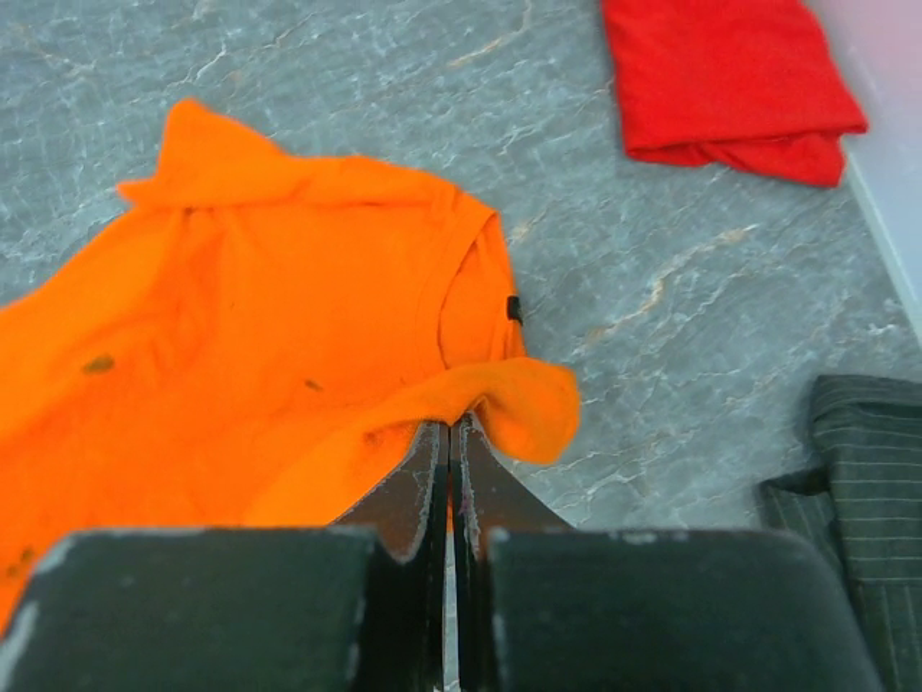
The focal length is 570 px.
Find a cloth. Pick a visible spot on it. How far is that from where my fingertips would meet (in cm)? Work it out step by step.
Where the fingertips would meet: pixel (451, 426), depth ≈ 14.9 cm
Cloth: pixel (735, 85), depth ≈ 44.5 cm
Ahead = object depth - fingertip depth = 44.5 - 14.9 = 29.6 cm
Right of the fingertips ≈ 22.3 cm
Down from the fingertips ≈ -22.9 cm
Distance = √(ahead² + right² + down²) = √(29.6² + 22.3² + (-22.9)²) = 43.6 cm
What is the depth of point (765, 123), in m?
0.437
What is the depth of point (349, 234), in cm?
40.9
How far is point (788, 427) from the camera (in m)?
0.398
